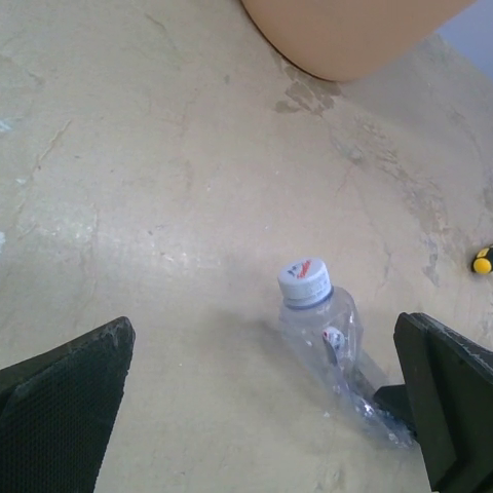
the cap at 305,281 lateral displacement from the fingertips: Right 1.5 cm.
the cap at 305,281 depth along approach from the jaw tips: 9.3 cm.
